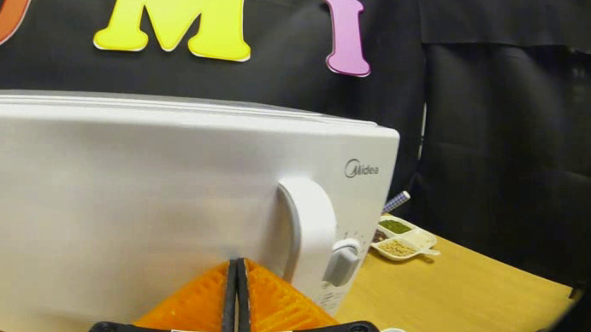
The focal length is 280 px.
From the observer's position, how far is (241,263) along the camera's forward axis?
134 millimetres

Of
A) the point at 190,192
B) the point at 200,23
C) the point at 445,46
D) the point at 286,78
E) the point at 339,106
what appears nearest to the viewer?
the point at 190,192

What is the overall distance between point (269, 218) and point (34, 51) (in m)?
0.55

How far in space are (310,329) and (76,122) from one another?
0.12 metres

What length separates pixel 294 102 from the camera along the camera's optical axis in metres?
0.61

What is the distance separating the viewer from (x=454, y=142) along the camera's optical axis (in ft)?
2.73

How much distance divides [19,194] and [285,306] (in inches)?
4.99

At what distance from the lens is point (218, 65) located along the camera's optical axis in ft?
1.69

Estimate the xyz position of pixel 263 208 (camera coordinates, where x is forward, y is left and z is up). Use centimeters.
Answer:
(13.6, 1.5, -2.5)

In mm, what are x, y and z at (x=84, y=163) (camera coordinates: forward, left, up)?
(86, 83, -1)

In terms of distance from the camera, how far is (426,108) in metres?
0.91

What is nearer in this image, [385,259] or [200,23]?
[385,259]

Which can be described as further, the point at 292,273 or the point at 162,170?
the point at 292,273

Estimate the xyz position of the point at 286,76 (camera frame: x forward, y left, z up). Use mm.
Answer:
(590, 14, 230)

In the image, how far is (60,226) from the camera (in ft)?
0.28

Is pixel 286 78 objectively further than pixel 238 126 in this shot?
Yes

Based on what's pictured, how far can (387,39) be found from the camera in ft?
2.48

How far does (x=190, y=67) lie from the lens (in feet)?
1.59

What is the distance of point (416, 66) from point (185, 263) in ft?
3.24

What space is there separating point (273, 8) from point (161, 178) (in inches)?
24.41

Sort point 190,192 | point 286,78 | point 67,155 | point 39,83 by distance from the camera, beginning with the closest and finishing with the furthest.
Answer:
point 67,155
point 190,192
point 39,83
point 286,78

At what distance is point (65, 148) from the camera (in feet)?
0.26

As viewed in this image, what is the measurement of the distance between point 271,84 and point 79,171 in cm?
53.6
